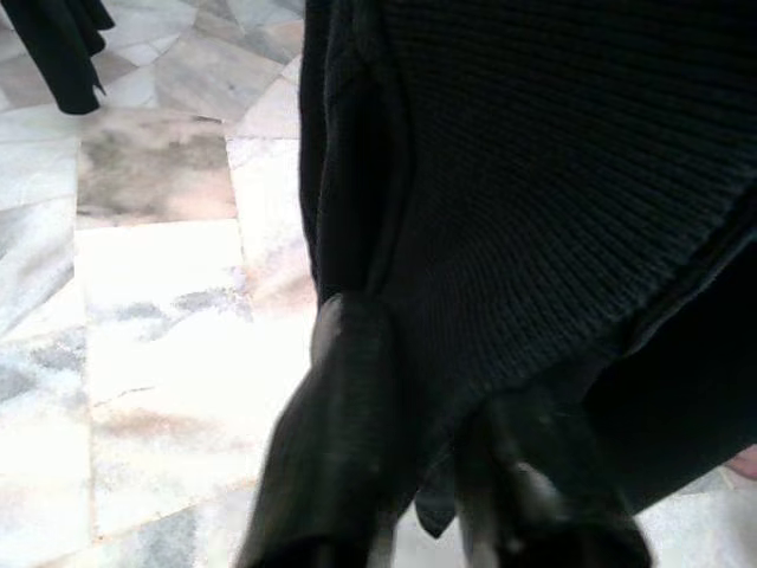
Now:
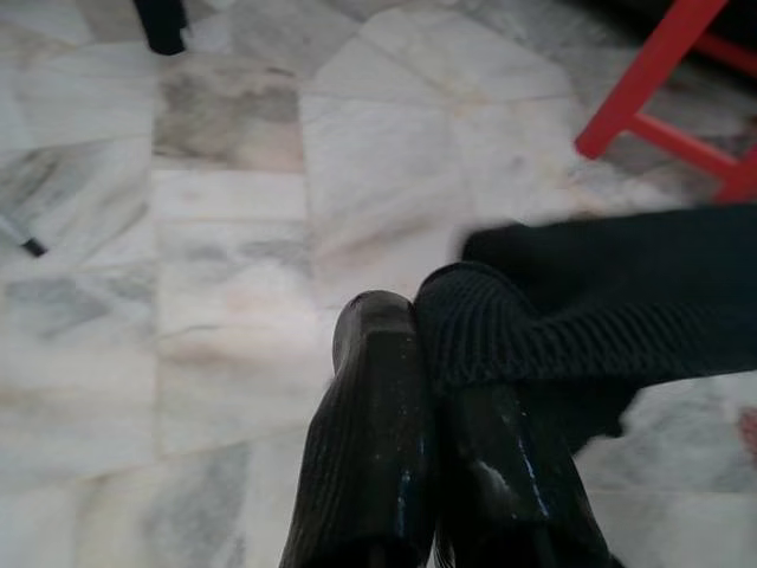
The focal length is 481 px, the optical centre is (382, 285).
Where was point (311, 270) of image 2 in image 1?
[250, 315]
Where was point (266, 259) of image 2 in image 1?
[202, 310]
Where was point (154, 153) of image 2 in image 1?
[78, 213]
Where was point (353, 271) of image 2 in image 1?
[293, 312]
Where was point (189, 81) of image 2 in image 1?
[112, 137]
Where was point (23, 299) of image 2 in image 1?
out of view
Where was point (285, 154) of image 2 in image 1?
[216, 200]
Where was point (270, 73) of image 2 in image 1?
[196, 122]
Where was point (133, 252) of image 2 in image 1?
[59, 319]
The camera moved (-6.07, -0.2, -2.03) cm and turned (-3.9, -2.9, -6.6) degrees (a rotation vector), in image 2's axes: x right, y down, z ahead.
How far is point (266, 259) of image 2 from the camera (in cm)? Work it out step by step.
Match in image 1: (202, 310)
Lens distortion: small
Corrected for the turn = (202, 310) rotated by (3.9, 2.9, 6.6) degrees = (229, 258)
Parallax in x = 229 - 266 = -37 px
Pixels from centre = 229 - 382 = -153 px
Depth = (focal length × move right - pixels from centre × move ahead) / parallax = (481 × (-6.07) - (-153) × (-2.03)) / (-37) = (-2919.67 - 310.59) / (-37) = -3230.26 / (-37) = 87.3 cm
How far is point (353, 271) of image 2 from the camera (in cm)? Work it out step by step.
Match in image 1: (293, 312)
Lens distortion: small
Corrected for the turn = (293, 312) rotated by (3.9, 2.9, 6.6) degrees = (317, 270)
Parallax in x = 317 - 353 = -36 px
Pixels from centre = 317 - 382 = -65 px
Depth = (focal length × move right - pixels from centre × move ahead) / parallax = (481 × (-6.07) - (-65) × (-2.03)) / (-36) = (-2919.67 - 131.95) / (-36) = -3051.62 / (-36) = 84.8 cm
